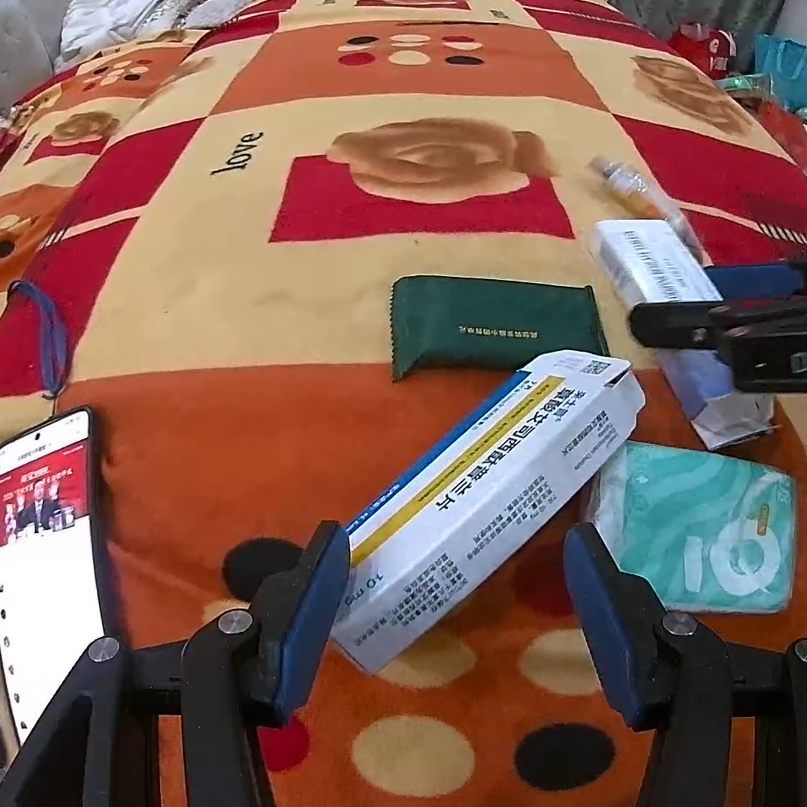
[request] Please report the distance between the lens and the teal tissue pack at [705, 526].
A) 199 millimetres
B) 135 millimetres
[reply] B
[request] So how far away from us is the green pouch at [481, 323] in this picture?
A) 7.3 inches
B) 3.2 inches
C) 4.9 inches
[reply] A
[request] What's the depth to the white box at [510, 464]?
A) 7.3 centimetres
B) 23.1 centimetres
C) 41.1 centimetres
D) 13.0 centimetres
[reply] D
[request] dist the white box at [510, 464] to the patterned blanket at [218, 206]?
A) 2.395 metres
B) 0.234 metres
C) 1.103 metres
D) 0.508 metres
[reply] B
